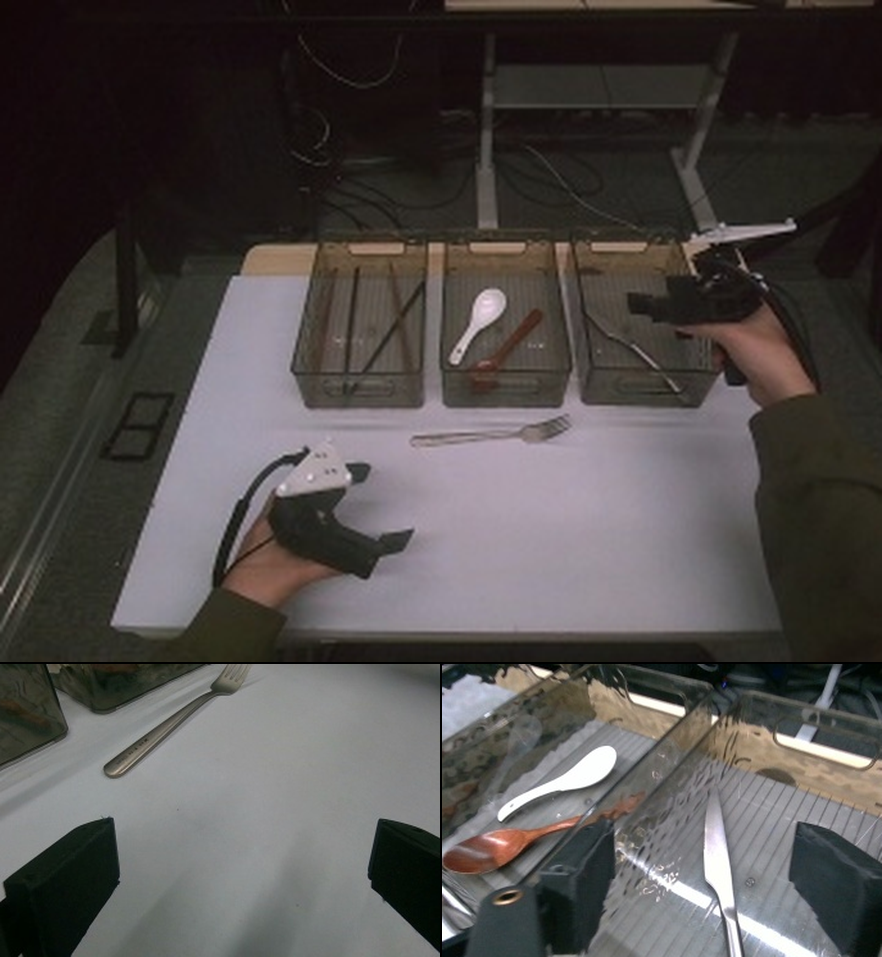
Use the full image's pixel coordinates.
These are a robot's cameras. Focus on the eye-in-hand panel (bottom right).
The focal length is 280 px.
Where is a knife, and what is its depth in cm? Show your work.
Position in the image: (716, 855)
Edges: (707, 883), (732, 880)
Span in the image = √((732 − 707)² + (883 − 880)²) = 25 px
Physical span ≈ 1.9 cm
Depth = focal length × physical span ÷ span in the image = 280 × 1.9 ÷ 25 = 21.3 cm
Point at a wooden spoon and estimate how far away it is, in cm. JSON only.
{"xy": [500, 846], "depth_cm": 24.4}
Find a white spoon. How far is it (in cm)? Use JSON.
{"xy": [563, 782], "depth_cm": 28.9}
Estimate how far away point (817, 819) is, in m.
0.246
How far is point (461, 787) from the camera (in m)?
0.270
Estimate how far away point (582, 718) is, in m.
0.359
